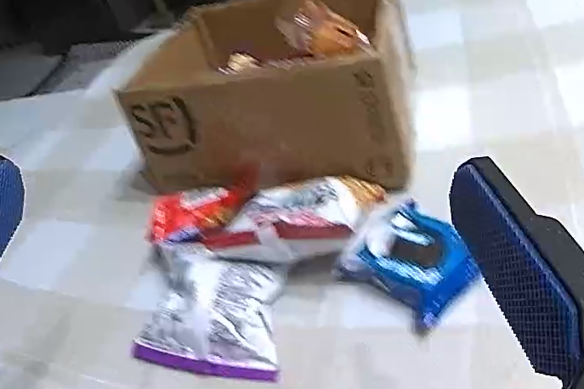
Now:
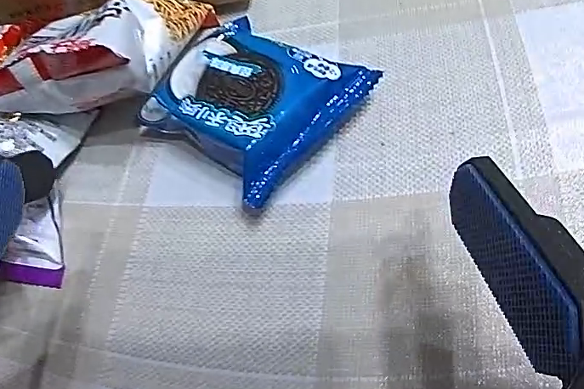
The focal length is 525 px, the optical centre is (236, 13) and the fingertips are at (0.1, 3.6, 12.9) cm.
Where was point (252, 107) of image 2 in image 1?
[427, 263]
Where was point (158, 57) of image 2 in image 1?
[356, 226]
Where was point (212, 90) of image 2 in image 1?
[401, 252]
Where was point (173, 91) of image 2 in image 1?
[372, 252]
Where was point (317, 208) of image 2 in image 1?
[466, 327]
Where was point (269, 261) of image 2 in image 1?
[433, 362]
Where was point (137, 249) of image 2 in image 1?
[335, 356]
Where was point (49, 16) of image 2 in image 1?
[253, 185]
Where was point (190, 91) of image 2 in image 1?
[385, 252]
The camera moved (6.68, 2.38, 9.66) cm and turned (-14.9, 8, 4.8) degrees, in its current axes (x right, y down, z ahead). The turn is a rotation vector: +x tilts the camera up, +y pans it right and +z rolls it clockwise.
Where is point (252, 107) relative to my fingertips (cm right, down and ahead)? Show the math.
In image 1: (427, 263)
Lens distortion: too large to triangulate
Estimated depth ~ 17.8 cm
Right of the camera = (x - centre x) * depth / focal length = (252 - 236) * 17.8 / 525 = 0.5 cm
Down from the camera = (y - centre y) * depth / focal length = (107 - 13) * 17.8 / 525 = 3.2 cm
Offset = (right, down, depth) - fingertips = (0.5, 3.2, 17.8) - (0.1, 3.6, 12.9) = (0.4, -0.4, 4.9) cm
Between the fingers? no
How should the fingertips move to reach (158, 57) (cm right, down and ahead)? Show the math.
In image 1: (356, 226)
Lens distortion: too large to triangulate
Estimated depth ~ 21.4 cm
Right of the camera = (x - centre x) * depth / focal length = (158 - 236) * 21.4 / 525 = -3.2 cm
Down from the camera = (y - centre y) * depth / focal length = (57 - 13) * 21.4 / 525 = 1.8 cm
Offset = (right, down, depth) - fingertips = (-3.2, 1.8, 21.4) - (0.1, 3.6, 12.9) = (-3.3, -1.8, 8.5) cm
Between the fingers? no
